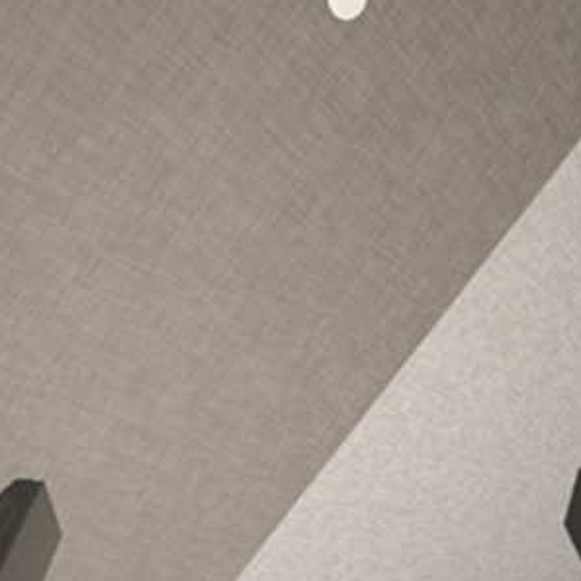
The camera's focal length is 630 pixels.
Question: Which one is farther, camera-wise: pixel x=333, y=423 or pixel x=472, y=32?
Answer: Pixel x=333, y=423, by depth.

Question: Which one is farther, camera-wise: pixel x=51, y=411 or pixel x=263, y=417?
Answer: Pixel x=263, y=417, by depth.

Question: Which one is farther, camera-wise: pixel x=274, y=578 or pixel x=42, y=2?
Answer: Pixel x=274, y=578, by depth.

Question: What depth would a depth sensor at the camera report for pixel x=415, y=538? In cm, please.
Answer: Maybe 168.8 centimetres.

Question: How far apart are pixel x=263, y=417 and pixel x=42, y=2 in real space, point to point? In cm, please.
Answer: Straight line: 23.0 centimetres.

